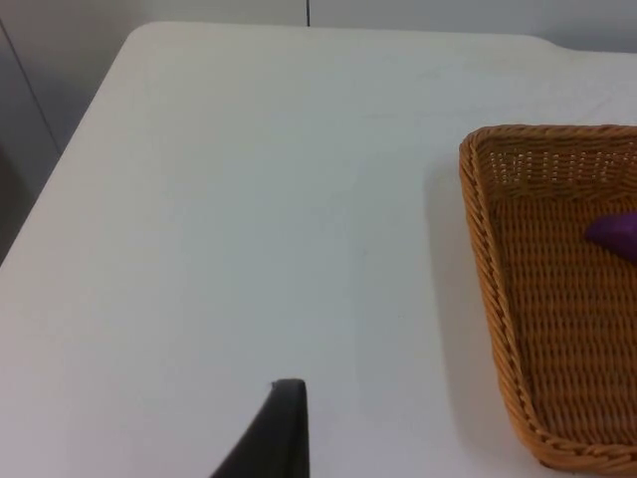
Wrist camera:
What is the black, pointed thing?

part of the gripper

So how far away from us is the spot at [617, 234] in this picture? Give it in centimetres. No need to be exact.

About 50 cm

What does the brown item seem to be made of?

woven wicker

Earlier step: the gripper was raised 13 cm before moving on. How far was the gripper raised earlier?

13 cm

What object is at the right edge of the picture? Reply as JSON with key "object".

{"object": "basket"}

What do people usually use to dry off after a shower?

a towel

